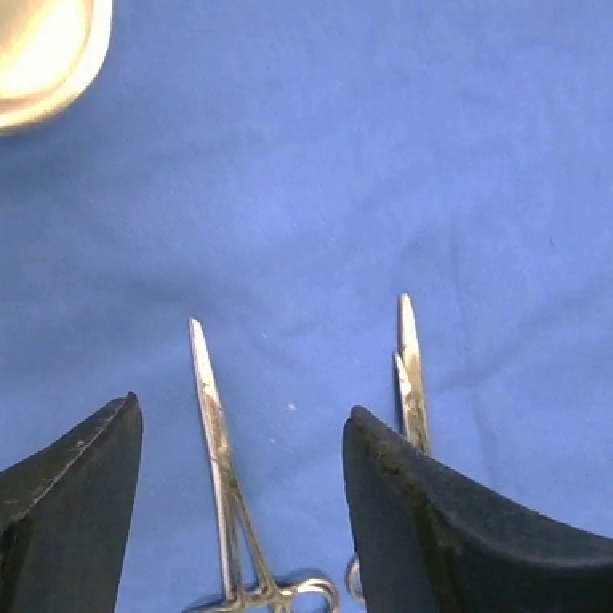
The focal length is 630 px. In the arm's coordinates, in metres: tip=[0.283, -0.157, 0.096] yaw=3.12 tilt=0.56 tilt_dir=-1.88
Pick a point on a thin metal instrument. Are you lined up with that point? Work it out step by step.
Thin metal instrument: pixel (269, 594)
Spot straight below the gripper: (205, 320)
Error right in the picture ≈ 0.026 m
Error up in the picture ≈ -0.122 m
Picture right, in the arm's axes = (cos(yaw), sin(yaw)) = (cos(3.12), sin(3.12)) = (-1.000, 0.022)
Picture up, in the arm's axes = (-sin(yaw), cos(yaw)) = (-0.022, -1.000)
Move = error right · picture right + error up · picture up = 0.026 · (-1.000, 0.022) + (-0.122) · (-0.022, -1.000) = (-0.023, 0.123) m
Target = tip + move = (0.283, -0.157) + (-0.023, 0.123) = (0.260, -0.034) m
Length of the move = √((-0.023)² + 0.123²) = 0.125 m
Lined up (within 0.02 m)? 0.125 ≥ 0.02, so no
